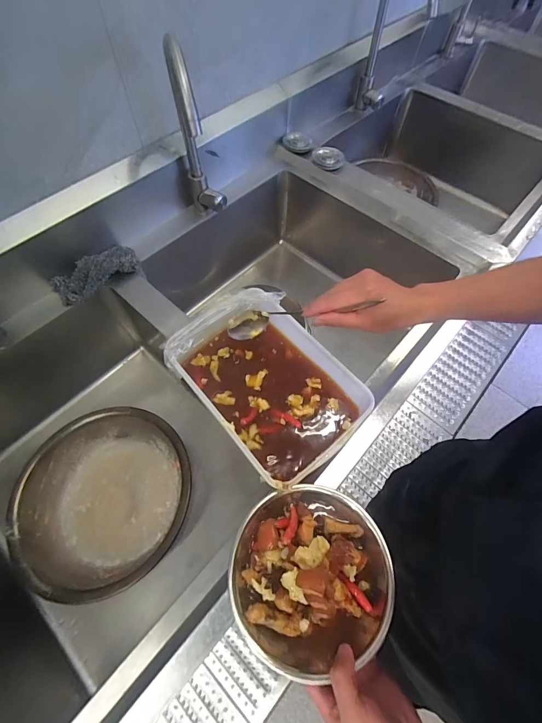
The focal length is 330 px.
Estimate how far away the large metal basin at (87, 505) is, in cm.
66.9
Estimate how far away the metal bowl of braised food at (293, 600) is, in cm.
40.1
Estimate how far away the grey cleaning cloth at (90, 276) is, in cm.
67.6
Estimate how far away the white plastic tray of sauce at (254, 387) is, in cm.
51.5
